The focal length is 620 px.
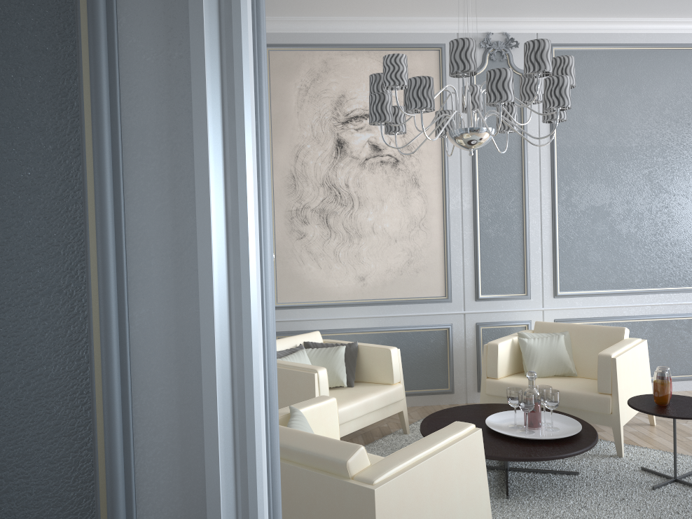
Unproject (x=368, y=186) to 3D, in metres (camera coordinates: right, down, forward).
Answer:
(0.16, -0.52, 4.38)

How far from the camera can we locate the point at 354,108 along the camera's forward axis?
4.35m

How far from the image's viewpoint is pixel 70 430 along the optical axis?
2.29ft

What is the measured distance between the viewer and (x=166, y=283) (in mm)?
703

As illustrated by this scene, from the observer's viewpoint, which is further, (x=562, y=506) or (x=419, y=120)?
(x=419, y=120)

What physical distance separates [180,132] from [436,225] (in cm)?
384

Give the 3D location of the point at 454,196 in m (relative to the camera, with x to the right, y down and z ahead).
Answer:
(0.78, -0.45, 4.45)

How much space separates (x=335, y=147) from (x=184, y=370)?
375 centimetres

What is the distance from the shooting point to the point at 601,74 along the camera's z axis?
4.53 m

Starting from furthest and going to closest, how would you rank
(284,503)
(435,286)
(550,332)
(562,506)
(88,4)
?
(435,286)
(550,332)
(562,506)
(284,503)
(88,4)

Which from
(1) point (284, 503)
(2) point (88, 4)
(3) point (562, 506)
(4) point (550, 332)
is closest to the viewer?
(2) point (88, 4)

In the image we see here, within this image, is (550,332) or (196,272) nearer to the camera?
(196,272)

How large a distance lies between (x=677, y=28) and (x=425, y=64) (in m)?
1.91

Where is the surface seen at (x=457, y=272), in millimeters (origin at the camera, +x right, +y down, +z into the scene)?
(798, 90, 4475)

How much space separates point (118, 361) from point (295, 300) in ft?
12.1

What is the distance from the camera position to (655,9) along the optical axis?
14.1 feet

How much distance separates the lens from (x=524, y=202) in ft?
14.8

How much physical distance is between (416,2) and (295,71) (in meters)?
0.93

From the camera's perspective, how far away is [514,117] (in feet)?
11.0

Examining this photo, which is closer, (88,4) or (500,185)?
(88,4)

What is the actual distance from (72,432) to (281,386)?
273 centimetres

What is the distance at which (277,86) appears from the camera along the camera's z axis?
4287mm

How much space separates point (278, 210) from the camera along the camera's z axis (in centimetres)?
432
